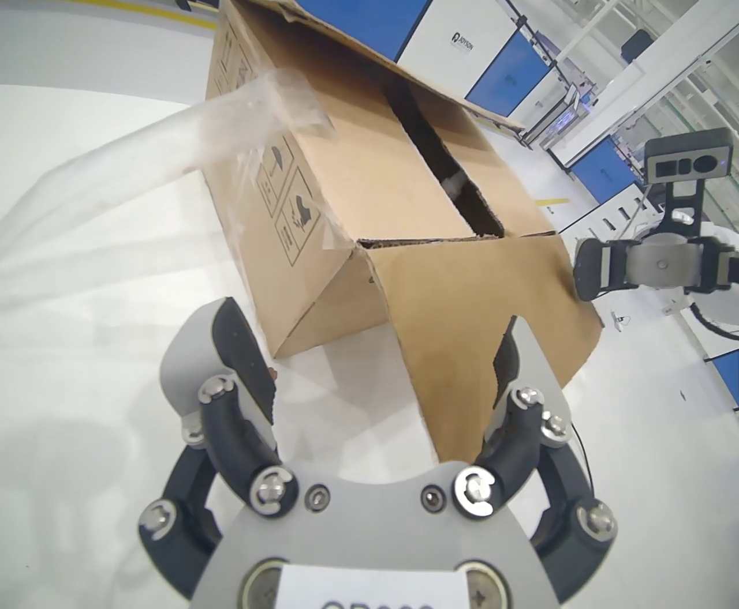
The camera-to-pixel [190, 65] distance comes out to 128 centimetres.
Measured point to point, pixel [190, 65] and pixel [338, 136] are 180 centimetres apart.
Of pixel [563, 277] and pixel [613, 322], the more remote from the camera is pixel [613, 322].
